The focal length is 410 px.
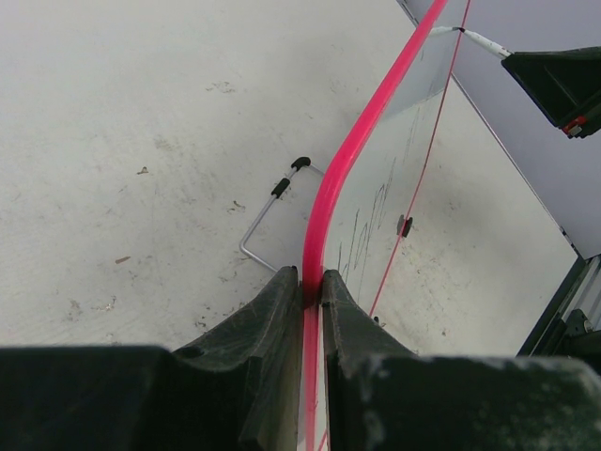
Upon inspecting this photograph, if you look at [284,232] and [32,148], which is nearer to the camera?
[32,148]

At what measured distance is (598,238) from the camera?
0.759m

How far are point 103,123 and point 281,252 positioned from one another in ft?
0.687

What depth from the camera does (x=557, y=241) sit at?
72.2 cm

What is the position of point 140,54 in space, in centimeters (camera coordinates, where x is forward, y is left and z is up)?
(44.6, 17.1, 18.4)

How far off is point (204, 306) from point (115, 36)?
0.994 ft

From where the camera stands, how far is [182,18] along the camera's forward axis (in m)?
0.498

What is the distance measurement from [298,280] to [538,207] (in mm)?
762

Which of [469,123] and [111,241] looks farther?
[469,123]

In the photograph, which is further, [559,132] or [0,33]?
[559,132]

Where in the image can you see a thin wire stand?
(281, 188)

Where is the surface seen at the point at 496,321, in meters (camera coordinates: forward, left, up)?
(0.548, -0.274, -0.134)

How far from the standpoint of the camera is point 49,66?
39.2 cm

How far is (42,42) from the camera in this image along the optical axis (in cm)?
39.8

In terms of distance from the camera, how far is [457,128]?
2.333ft

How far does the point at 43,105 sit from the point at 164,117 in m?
0.104

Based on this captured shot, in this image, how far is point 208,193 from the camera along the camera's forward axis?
0.415 metres

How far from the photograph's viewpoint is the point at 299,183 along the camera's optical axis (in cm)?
47.5
